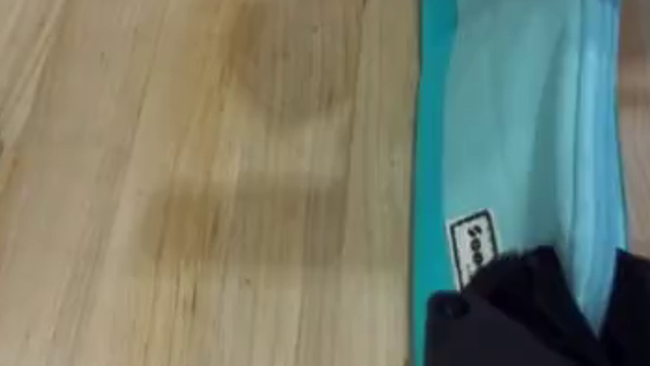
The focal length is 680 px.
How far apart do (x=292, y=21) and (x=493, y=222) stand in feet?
0.525

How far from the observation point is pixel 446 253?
230 mm

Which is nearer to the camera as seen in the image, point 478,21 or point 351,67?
point 478,21

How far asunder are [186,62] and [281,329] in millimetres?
132

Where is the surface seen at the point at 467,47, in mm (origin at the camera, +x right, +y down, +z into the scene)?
(51, -49, 240)

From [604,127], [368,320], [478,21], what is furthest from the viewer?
[368,320]

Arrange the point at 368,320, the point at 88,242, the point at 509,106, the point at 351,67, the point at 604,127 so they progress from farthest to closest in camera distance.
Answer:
the point at 351,67 > the point at 88,242 > the point at 368,320 > the point at 509,106 > the point at 604,127

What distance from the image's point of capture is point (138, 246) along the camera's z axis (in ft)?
0.906

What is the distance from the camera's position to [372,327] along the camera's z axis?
25.6 cm

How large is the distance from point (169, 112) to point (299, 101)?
0.056 metres

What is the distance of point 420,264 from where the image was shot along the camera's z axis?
24.9cm

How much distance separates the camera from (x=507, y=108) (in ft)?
0.704

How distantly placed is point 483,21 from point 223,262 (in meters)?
0.134

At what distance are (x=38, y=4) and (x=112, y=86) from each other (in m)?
0.059

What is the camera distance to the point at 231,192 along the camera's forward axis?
0.937 ft

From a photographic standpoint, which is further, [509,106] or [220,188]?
[220,188]

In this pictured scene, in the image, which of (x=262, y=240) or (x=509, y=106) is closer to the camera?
(x=509, y=106)

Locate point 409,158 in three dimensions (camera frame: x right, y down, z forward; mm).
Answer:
(37, -10, 289)

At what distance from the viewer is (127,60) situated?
0.318 metres

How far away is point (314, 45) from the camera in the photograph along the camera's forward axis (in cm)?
31.9

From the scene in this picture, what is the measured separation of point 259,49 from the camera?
319mm

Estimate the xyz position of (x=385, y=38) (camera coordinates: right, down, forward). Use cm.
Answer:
(2.9, -6.8, 32.0)
